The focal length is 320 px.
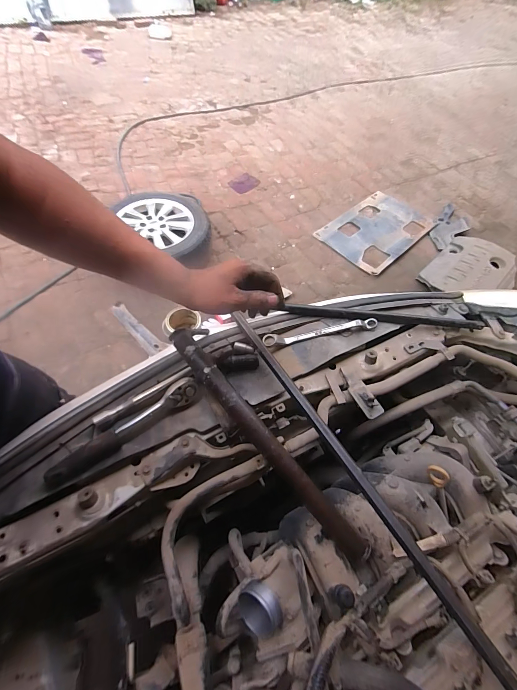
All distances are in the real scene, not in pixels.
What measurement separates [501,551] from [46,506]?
0.661m

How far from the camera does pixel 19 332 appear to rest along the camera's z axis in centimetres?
149.9

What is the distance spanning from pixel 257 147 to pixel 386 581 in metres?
2.816

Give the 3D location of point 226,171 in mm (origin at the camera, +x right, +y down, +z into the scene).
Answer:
(-233, -1253, 2316)

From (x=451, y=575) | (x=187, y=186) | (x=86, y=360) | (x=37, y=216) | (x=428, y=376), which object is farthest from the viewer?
(x=187, y=186)

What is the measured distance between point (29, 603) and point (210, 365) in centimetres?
50.2

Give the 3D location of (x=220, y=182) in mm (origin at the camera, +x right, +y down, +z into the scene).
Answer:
(-268, -1135, 2243)

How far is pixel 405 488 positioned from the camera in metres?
0.509

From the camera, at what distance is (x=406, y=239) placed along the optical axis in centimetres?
196.7

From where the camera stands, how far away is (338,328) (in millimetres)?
616

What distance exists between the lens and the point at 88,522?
1.467 feet

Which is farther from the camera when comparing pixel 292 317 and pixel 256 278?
pixel 292 317

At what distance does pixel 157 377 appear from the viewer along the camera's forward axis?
54.7cm

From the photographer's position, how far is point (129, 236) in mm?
398

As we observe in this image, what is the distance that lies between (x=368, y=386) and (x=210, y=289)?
34.5 centimetres

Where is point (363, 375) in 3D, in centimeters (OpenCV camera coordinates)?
(19.4, 5.6, 59.3)

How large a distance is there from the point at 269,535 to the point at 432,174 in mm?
2714

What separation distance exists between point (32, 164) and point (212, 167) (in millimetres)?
2305

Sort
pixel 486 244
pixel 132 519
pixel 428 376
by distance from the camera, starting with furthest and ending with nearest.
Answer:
pixel 486 244 → pixel 428 376 → pixel 132 519

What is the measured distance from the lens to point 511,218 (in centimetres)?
209.0

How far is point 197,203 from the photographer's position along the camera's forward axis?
5.843 ft

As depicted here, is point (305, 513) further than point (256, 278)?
Yes

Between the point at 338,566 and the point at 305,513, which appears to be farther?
the point at 305,513
